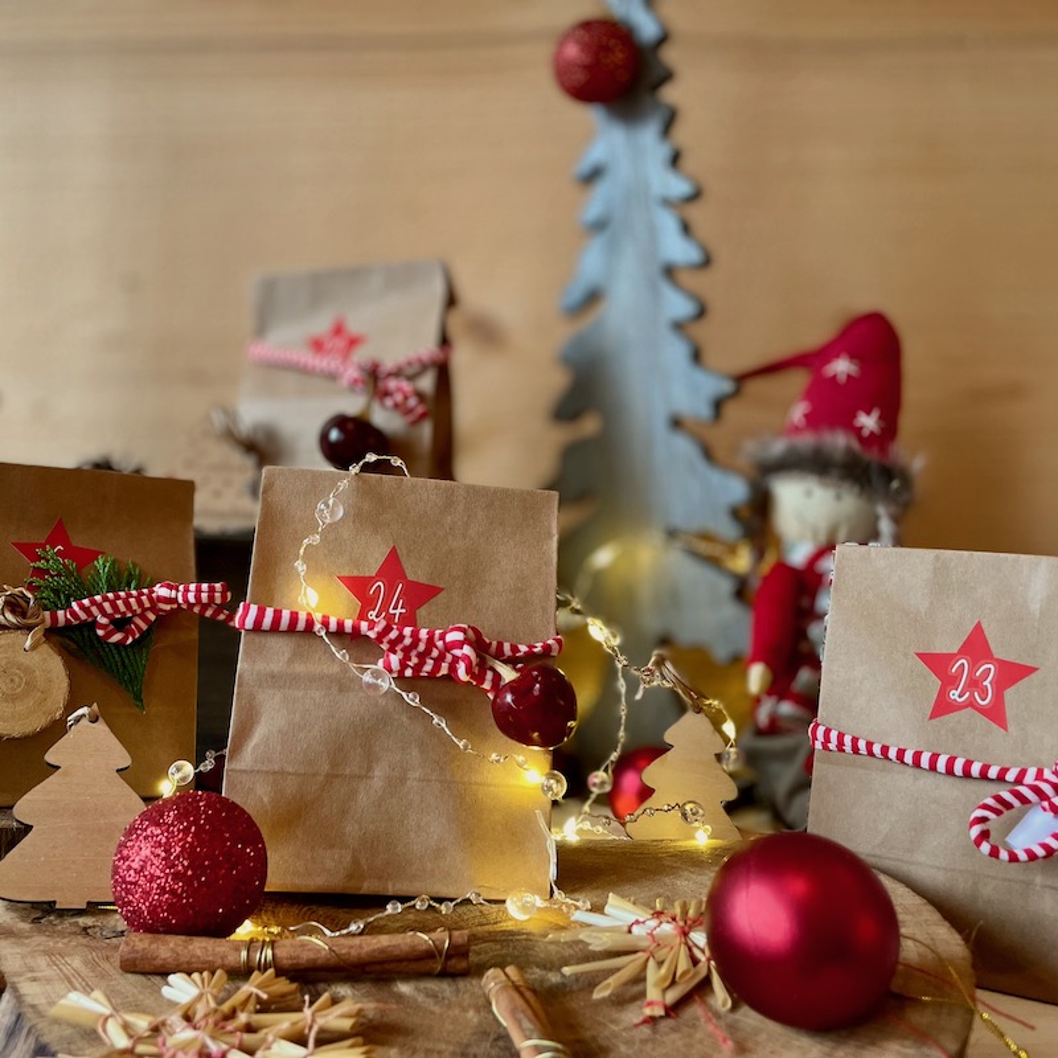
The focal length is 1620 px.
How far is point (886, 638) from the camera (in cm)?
51.6
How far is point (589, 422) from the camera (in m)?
0.848
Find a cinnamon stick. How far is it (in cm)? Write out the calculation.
Location: (302, 954)
Edge pixels: (122, 954), (468, 954)
Size in pixels = 468 - 122 = 346 px
Actual size: about 9.7 cm
Depth = focal length * actual size / size in pixels = 1620 * 9.7 / 346 = 45.4 cm
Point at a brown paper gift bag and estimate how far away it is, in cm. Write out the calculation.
Location: (388, 750)
Edge pixels: (380, 893), (404, 480)
Size in pixels = sqrt((404 - 380)^2 + (893 - 480)^2) = 414 px
Actual size: about 12.8 cm
Depth = focal length * actual size / size in pixels = 1620 * 12.8 / 414 = 50.1 cm
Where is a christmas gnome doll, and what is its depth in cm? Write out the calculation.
Location: (807, 527)
Edge pixels: (767, 804), (862, 316)
Size in pixels = sqrt((862 - 767)^2 + (804 - 316)^2) = 497 px
Actual size: about 22.3 cm
Depth = focal length * actual size / size in pixels = 1620 * 22.3 / 497 = 72.7 cm
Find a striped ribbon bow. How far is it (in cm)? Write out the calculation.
Location: (411, 643)
Edge pixels: (237, 616), (554, 656)
Size in pixels = sqrt((554 - 237)^2 + (656 - 616)^2) = 320 px
Actual size: about 9.7 cm
Depth = focal length * actual size / size in pixels = 1620 * 9.7 / 320 = 49.1 cm
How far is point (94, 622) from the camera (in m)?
0.531
